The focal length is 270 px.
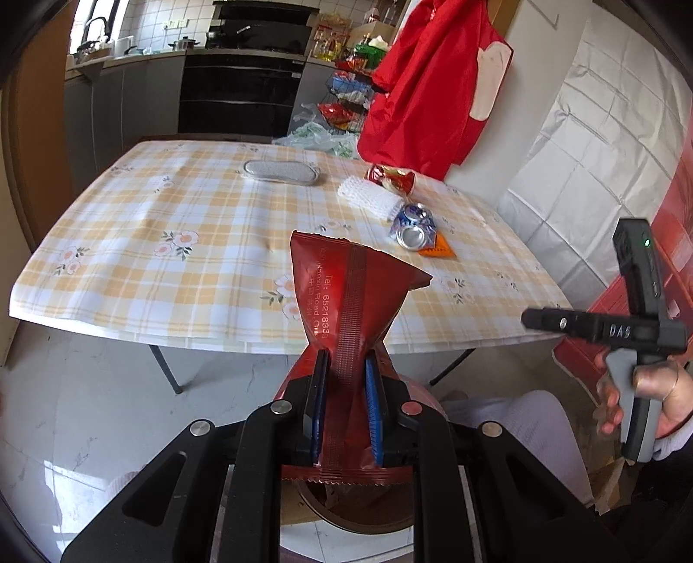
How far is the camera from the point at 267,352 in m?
0.26

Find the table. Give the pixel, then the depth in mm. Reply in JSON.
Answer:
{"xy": [130, 243], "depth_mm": 283}

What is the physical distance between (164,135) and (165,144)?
5.140 ft

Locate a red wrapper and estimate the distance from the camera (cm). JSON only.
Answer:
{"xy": [347, 312], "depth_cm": 12.1}

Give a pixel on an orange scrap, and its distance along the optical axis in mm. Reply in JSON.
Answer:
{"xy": [438, 250], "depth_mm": 455}

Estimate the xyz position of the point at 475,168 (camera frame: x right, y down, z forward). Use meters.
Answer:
(0.456, -0.414, 0.781)

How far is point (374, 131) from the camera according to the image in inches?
33.83

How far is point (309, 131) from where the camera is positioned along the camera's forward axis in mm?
1244

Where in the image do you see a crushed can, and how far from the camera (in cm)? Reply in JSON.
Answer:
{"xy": [414, 223], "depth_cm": 47.1}

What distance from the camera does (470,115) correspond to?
1.940 feet

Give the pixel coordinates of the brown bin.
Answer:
(347,516)

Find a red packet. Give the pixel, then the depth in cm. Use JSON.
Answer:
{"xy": [390, 178], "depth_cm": 49.2}

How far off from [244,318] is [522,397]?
48.3 cm

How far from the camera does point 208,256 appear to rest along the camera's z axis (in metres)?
0.32

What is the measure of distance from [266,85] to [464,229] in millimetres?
1778

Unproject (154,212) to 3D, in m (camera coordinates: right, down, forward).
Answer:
(-0.304, -0.120, 0.335)

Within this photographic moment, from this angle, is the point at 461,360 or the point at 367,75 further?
the point at 367,75

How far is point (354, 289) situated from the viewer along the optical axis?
0.13 m

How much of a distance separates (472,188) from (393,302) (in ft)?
3.00

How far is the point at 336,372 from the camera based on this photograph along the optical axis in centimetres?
11.0

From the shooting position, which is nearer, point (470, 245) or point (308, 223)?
point (308, 223)

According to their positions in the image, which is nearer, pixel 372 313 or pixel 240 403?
pixel 372 313

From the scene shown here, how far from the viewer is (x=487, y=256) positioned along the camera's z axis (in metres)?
0.56
